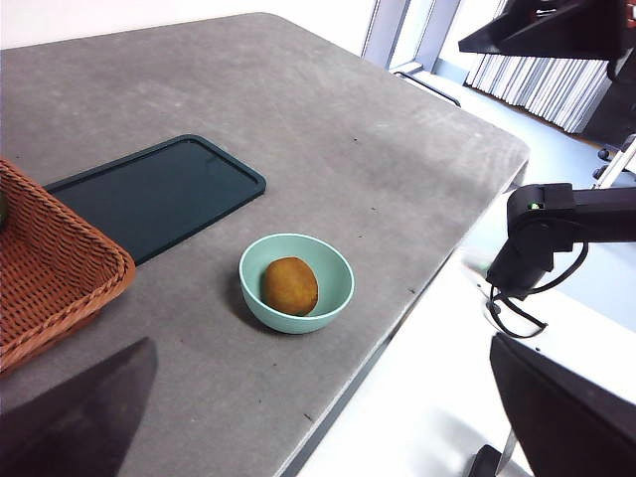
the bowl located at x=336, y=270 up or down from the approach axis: Down
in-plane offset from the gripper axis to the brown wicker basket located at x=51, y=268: Left by 0.273 metres / down by 0.114 metres
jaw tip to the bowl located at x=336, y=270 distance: 0.375 metres
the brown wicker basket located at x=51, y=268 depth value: 0.450 metres
